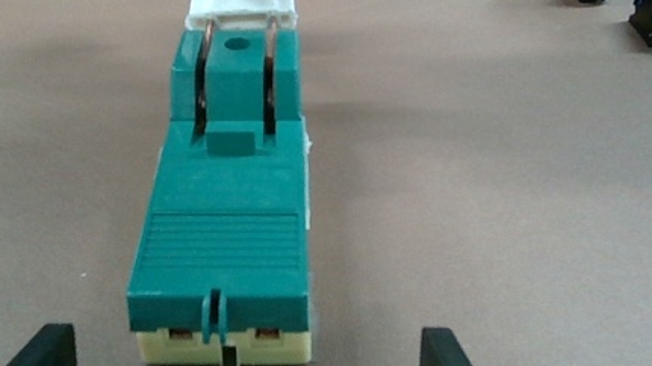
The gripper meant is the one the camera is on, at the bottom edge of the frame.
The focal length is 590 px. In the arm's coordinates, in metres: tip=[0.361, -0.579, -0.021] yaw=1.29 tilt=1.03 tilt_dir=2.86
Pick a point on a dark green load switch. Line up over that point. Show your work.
Dark green load switch: at (226, 210)
Where the gripper would land: (246, 362)
Offset right in the picture: about -0.005 m
Offset up in the picture: about 0.019 m
Picture right, in the arm's axes = (cos(yaw), sin(yaw)) = (cos(1.29), sin(1.29)) = (0.277, 0.961)
Picture up, in the arm's axes = (-sin(yaw), cos(yaw)) = (-0.961, 0.277)
Move = offset right * picture right + offset up * picture up = -0.005 * (0.277, 0.961) + 0.019 * (-0.961, 0.277) = (-0.020, 0.000) m
Goal = tip + move = (0.361, -0.579) + (-0.020, 0.000) = (0.341, -0.579) m
Length of the move = sqrt((-0.020)^2 + 0.000^2) = 0.02000 m
Lined up already (within 0.02 m)? 0.02000 >= 0.02, so no
